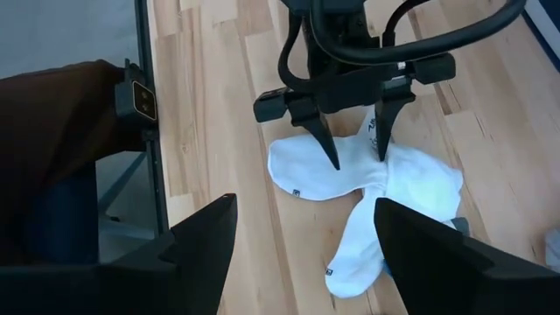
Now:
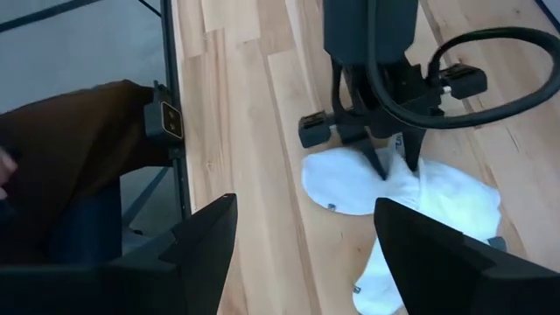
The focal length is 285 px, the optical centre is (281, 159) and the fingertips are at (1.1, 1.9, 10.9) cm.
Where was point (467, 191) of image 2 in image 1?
[432, 175]
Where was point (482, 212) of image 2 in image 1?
[446, 194]
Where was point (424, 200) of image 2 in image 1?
[392, 186]
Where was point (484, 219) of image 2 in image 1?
[447, 201]
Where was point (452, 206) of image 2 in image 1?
[418, 190]
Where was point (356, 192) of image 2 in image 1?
[323, 178]
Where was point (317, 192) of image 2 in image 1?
[284, 178]
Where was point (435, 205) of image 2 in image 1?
[402, 190]
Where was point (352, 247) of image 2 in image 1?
[324, 229]
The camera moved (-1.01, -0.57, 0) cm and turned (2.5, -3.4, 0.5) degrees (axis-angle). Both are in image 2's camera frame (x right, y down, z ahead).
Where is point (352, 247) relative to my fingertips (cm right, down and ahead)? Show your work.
Match in image 1: (324, 229)
Lens distortion: small
Without the rotation = (324, 229) rotated by (-2.5, 3.4, -0.5) degrees = (343, 243)
Parallax in x = 343 - 352 = -9 px, too small to triangulate
Depth: about 32.7 cm
Right of the camera = (x - centre x) * depth / focal length = (352 - 281) * 32.7 / 285 = 8.1 cm
Down from the camera = (y - centre y) * depth / focal length = (247 - 159) * 32.7 / 285 = 10.1 cm
From the fingertips = (right, down, depth) - fingertips = (8.1, 10.1, 32.7) - (1.1, 1.9, 10.9) = (7.0, 8.2, 21.8) cm
Is that point where the fingertips would close? no
